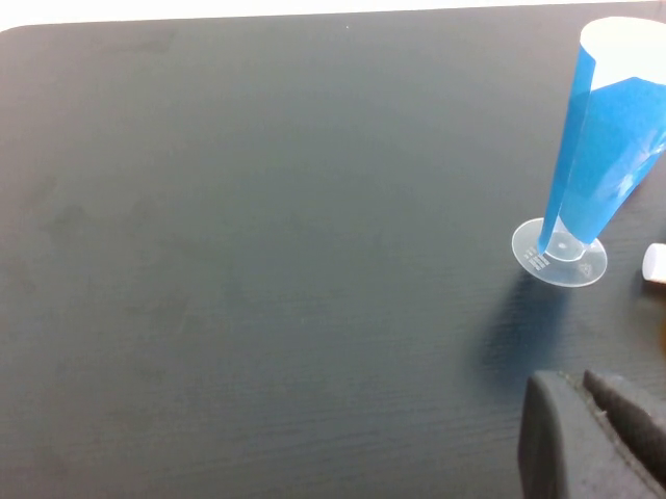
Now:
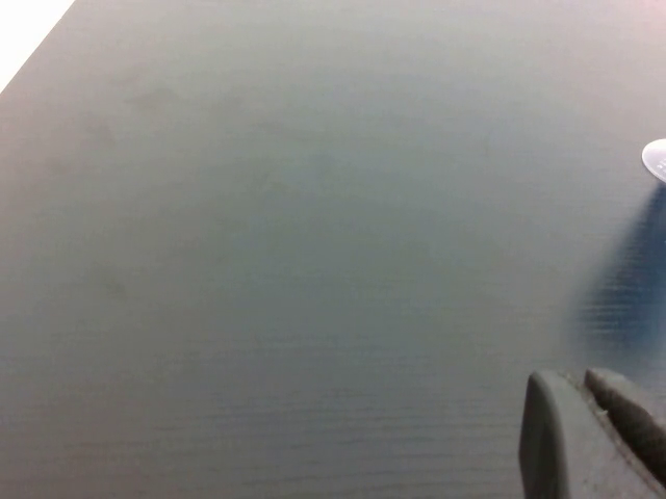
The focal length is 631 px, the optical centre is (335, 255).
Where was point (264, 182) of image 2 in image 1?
[180, 328]
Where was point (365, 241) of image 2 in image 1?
[274, 390]
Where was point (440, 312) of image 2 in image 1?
[339, 465]
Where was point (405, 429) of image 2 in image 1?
out of view
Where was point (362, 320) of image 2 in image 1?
[274, 485]
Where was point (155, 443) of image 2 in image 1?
out of view
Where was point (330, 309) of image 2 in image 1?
[246, 476]
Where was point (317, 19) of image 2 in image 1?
[217, 95]
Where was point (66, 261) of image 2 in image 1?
[9, 454]
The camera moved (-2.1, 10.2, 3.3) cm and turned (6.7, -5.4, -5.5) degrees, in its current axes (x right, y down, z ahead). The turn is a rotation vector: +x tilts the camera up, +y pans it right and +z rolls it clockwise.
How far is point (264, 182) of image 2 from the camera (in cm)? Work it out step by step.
Match in image 1: (180, 328)
Lens distortion: small
With the camera's turn undone = (180, 328) rotated by (-6.7, 5.4, 5.5) degrees = (230, 389)
Shift in y = 389 − 182 = 207 px
Pixels from centre = 389 − 255 = 134 px
Depth = (focal length × move down − pixels from centre × move ahead) / shift = (631 × 10.2 − 134 × 3.3) / 207 = (6436.2 − 442.2) / 207 = 5994 / 207 = 29.0 cm
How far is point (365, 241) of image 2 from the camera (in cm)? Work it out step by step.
Match in image 1: (274, 390)
Lens distortion: small
With the camera's turn undone = (274, 390) rotated by (-6.7, 5.4, 5.5) degrees = (316, 465)
Shift in y = 465 − 241 = 224 px
Pixels from centre = 465 − 255 = 210 px
Depth = (focal length × move down − pixels from centre × move ahead) / shift = (631 × 10.2 − 210 × 3.3) / 224 = (6436.2 − 693) / 224 = 5743.2 / 224 = 25.6 cm
